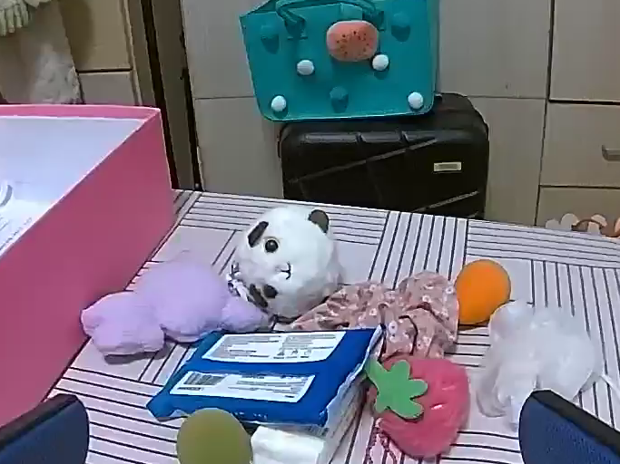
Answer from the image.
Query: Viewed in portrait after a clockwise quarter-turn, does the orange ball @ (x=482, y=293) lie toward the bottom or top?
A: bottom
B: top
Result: A
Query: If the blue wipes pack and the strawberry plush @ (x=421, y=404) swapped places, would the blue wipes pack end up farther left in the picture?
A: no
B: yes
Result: A
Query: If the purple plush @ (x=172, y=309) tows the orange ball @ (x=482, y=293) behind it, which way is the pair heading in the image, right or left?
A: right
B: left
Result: B
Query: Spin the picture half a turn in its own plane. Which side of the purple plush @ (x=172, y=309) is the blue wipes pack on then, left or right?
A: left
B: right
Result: A
